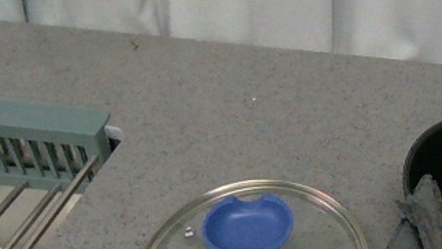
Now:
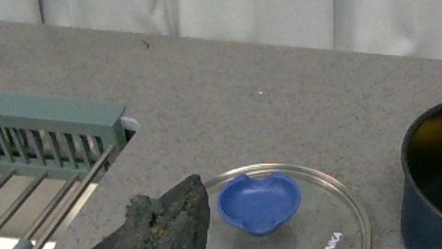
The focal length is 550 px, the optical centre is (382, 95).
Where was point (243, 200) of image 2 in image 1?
[231, 226]
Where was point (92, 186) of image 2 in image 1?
[75, 197]
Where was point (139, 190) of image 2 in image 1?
[121, 208]
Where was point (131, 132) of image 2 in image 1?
[115, 142]
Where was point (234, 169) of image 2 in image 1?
[223, 186]
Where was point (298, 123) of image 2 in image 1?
[293, 133]
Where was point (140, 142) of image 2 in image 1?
[124, 153]
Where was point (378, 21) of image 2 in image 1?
[379, 23]
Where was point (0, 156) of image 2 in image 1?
out of view
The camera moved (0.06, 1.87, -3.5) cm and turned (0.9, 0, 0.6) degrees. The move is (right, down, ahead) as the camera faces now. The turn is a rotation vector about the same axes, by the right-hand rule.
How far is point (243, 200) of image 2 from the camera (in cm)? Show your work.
Match in image 1: (231, 226)
Lens distortion: small
Without the rotation = (231, 226) rotated by (-0.9, 0, -0.6) degrees = (232, 237)
Parallax in y = 237 - 200 = 37 px
Pixels from centre = 237 - 95 = 142 px
Depth = (focal length · move down - pixels from centre · move ahead) / parallax = (550 · 1.87 - 142 · (-3.5)) / 37 = (1028.5 - (-497)) / 37 = 1525.5 / 37 = 41.2 cm
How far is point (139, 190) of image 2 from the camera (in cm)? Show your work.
Match in image 1: (121, 208)
Lens distortion: small
Without the rotation = (121, 208) rotated by (-0.9, 0, -0.6) degrees = (121, 220)
Parallax in y = 220 - 190 = 30 px
Pixels from centre = 220 - 95 = 125 px
Depth = (focal length · move down - pixels from centre · move ahead) / parallax = (550 · 1.87 - 125 · (-3.5)) / 30 = (1028.5 - (-437.5)) / 30 = 1466 / 30 = 48.9 cm
